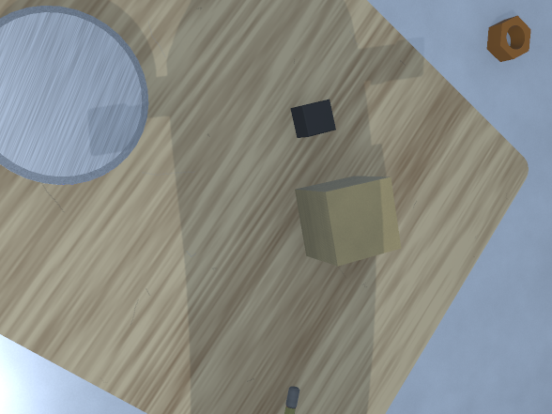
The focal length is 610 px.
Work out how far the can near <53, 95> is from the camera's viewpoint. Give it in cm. The depth is 29.2 cm.
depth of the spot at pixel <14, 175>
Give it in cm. Looks like 32.0 cm.
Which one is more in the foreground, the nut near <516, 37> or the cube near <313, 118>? The nearer one is the cube.
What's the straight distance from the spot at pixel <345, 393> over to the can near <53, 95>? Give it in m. approx 0.259 m
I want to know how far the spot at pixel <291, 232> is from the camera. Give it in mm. It's 380 mm away.
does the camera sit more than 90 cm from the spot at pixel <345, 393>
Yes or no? No.
